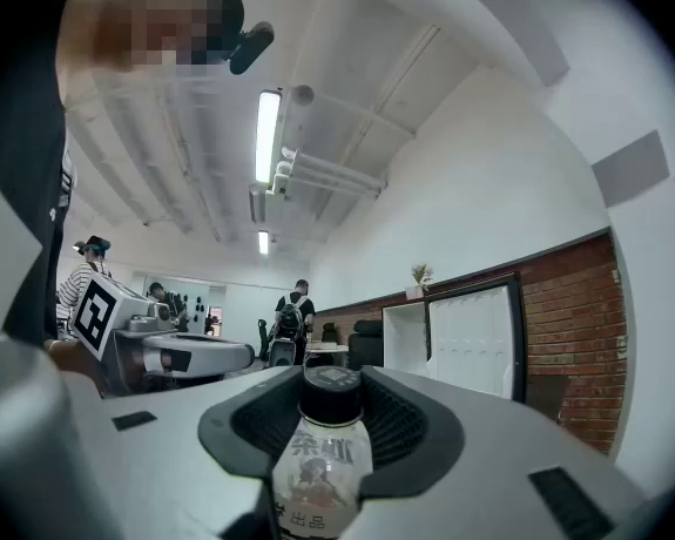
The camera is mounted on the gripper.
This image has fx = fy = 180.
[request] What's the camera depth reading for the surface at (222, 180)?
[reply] 284cm
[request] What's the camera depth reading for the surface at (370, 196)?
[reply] 239cm
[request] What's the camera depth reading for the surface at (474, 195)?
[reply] 104cm
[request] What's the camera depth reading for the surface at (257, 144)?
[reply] 164cm
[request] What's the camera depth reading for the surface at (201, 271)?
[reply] 458cm
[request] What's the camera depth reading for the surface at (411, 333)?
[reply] 113cm
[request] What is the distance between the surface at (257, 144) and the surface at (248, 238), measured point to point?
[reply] 393cm
